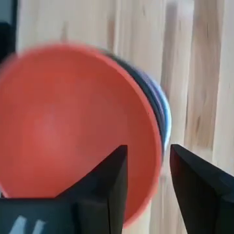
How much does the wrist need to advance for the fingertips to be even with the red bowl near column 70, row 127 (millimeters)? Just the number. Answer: 84
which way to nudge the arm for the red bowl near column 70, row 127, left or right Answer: left
